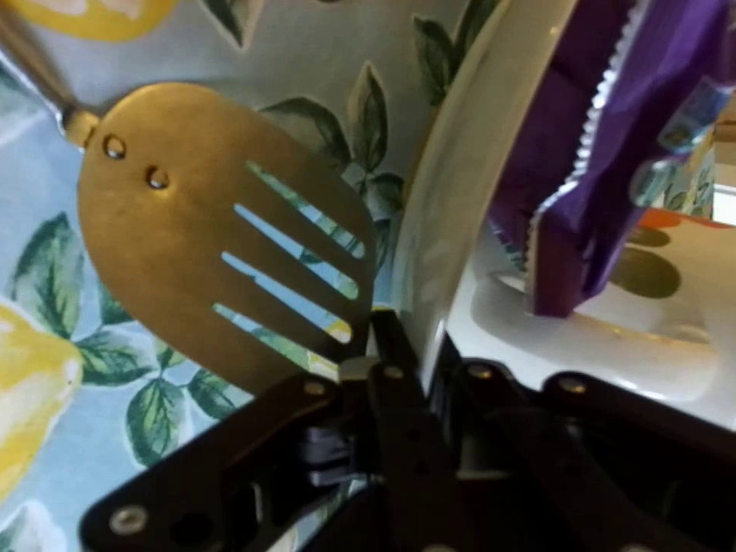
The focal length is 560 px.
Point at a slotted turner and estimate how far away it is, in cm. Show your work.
Position in the image: (172, 245)
Opposite edges: (90, 257), (211, 91)
Size in pixels = √((211 - 90)² + (257 - 91)²) = 205 px
Physical size ≈ 4.9 cm
Distance from the camera = focal length · physical size / size in pixels = 560 · 4.9 / 205 = 13.4 cm
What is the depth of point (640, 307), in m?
0.176
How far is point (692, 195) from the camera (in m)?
0.652
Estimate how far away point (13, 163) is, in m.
0.112
